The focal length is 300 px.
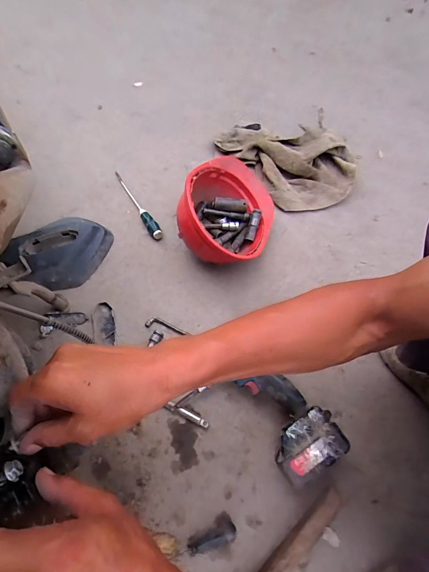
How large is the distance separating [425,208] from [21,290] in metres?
0.98

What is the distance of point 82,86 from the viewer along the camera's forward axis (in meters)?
1.14

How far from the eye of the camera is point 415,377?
22.21 inches

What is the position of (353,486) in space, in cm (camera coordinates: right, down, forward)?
(23.5, 34.0, 51.3)

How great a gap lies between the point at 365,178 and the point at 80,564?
98.4cm

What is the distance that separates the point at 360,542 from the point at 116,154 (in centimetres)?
106.5

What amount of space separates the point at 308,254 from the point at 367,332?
46.3 cm

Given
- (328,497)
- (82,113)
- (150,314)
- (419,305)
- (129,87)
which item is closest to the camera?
(419,305)

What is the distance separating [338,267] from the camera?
0.74 meters

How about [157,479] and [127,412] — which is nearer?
[127,412]

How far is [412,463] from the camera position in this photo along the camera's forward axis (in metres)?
0.53

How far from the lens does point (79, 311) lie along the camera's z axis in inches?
26.22

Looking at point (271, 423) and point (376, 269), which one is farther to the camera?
point (376, 269)

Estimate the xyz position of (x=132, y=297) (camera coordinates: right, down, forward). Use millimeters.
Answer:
(-186, 26, 689)

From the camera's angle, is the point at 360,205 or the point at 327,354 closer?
the point at 327,354

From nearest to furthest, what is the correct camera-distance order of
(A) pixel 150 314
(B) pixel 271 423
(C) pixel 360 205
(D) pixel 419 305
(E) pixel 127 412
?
(E) pixel 127 412
(D) pixel 419 305
(B) pixel 271 423
(A) pixel 150 314
(C) pixel 360 205

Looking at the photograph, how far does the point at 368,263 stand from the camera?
737mm

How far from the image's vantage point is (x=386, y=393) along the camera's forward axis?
1.923ft

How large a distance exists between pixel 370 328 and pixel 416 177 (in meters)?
0.81

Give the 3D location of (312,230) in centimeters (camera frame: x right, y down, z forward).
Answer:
(25.8, -14.8, 79.9)

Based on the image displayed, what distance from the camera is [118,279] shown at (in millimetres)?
705

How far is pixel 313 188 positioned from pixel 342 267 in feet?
0.86

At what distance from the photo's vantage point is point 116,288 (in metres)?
0.69
